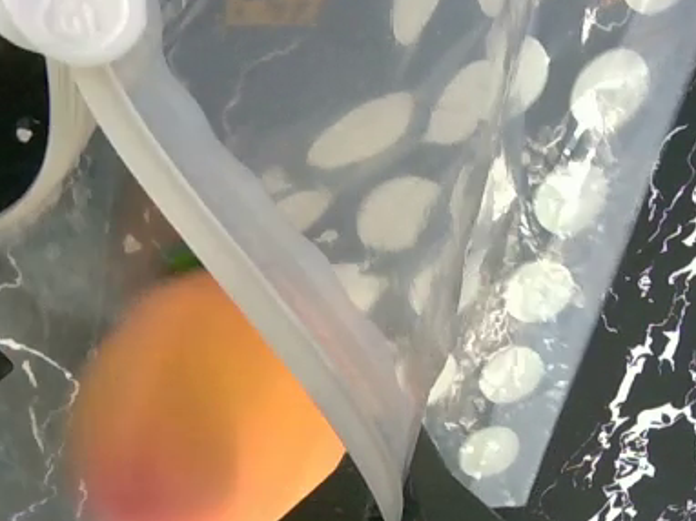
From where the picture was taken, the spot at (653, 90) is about 27.8 centimeters away.
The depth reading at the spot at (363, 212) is 26.6 centimeters.
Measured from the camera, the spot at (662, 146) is 28.7 centimeters away.
